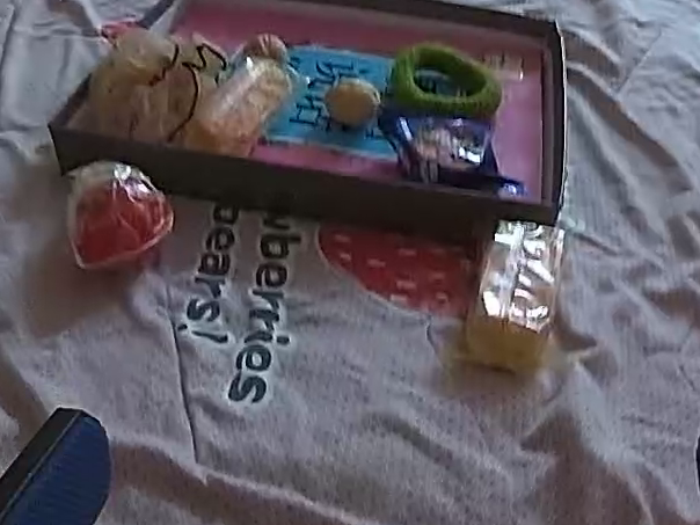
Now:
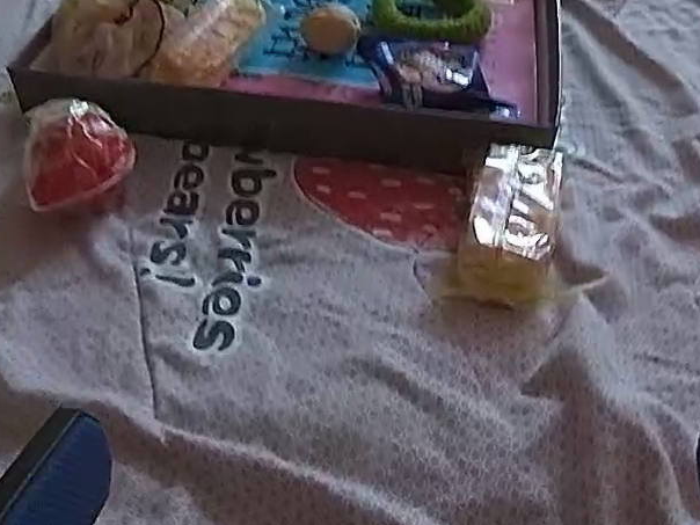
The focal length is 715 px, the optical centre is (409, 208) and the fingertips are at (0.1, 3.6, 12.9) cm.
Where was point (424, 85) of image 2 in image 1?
[440, 162]
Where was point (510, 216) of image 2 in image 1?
[515, 289]
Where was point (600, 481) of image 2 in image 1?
out of view
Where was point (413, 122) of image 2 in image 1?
[428, 198]
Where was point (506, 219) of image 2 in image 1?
[512, 292]
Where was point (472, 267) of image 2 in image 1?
[479, 334]
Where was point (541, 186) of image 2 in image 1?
[544, 261]
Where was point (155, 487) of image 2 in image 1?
[197, 523]
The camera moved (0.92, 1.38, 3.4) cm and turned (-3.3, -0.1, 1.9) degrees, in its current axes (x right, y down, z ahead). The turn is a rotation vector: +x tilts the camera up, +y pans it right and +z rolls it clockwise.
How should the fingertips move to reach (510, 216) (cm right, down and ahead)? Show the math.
Same point in image 1: (515, 289)
Lens distortion: small
With the camera's turn undone = (515, 289) rotated by (3.3, 0.1, -1.9) degrees = (518, 244)
Disparity in y = 244 - 216 = 28 px
Pixels from centre = 244 - 208 = 36 px
Depth = (focal length * move down - pixels from centre * move ahead) / disparity = (715 * 1.38 - 36 * 3.4) / 28 = (986.7 - 122.4) / 28 = 864.3 / 28 = 30.9 cm
Right of the camera = (x - centre x) * depth / focal length = (510 - 409) * 30.9 / 715 = 4.4 cm
Down from the camera = (y - centre y) * depth / focal length = (216 - 208) * 30.9 / 715 = 0.3 cm
From the fingertips = (right, down, depth) - fingertips = (4.4, 0.3, 30.9) - (0.1, 3.6, 12.9) = (4.3, -3.3, 18.0) cm
Would closing now pinch that exact spot? no
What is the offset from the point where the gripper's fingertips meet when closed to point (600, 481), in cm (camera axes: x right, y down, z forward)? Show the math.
Same point in image 1: out of view, so can't triangulate
Depth: about 21.9 cm
Right of the camera: about 6.4 cm
Down from the camera: about 9.1 cm
From the fingertips = (right, down, depth) - fingertips = (6.4, 9.1, 21.9) - (0.1, 3.6, 12.9) = (6.3, 5.5, 9.0) cm
Would closing now pinch that exact spot? no
